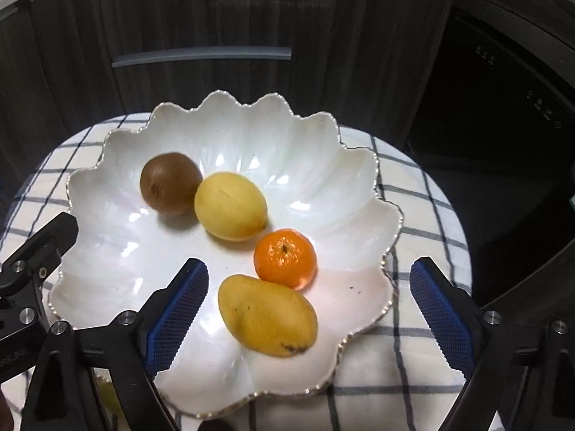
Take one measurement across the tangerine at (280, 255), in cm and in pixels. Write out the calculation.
Physical span ~ 4.7 cm
Opposite edges: (255, 248), (317, 266)
Span in the image = sqrt((317 - 255)**2 + (266 - 248)**2) = 65 px
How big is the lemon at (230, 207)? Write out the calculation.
Physical span ~ 5.9 cm
Opposite edges: (208, 177), (252, 236)
Span in the image = sqrt((252 - 208)**2 + (236 - 177)**2) = 74 px
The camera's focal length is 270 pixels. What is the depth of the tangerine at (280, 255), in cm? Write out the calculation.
Distance = focal length * physical span / span in the image = 270 * 4.7 / 65 = 19.5 cm
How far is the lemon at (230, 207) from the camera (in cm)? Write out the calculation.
Distance = focal length * physical span / span in the image = 270 * 5.9 / 74 = 21.5 cm
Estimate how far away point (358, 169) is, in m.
0.231
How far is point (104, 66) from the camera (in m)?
0.642
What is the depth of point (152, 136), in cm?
25.1
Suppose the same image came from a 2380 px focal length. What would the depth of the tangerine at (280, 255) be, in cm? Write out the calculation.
Distance = focal length * physical span / span in the image = 2380 * 4.7 / 65 = 172.1 cm
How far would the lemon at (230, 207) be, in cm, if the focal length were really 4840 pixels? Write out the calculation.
Distance = focal length * physical span / span in the image = 4840 * 5.9 / 74 = 385.9 cm
